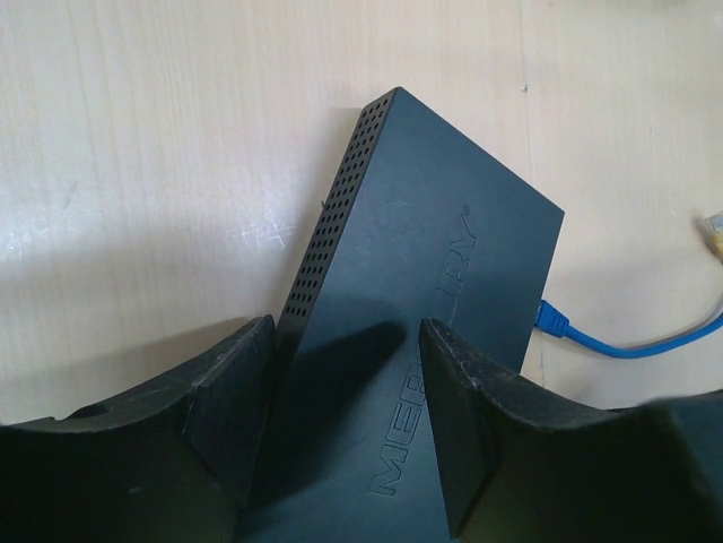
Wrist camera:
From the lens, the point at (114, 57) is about 0.13 m away.
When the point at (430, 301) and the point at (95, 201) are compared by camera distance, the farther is the point at (430, 301).
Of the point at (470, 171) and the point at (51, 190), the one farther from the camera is the point at (470, 171).
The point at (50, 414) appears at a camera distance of 0.12 m.
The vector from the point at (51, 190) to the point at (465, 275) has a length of 0.14 m.
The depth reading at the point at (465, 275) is 0.17 m.
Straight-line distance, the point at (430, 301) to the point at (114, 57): 0.13 m.
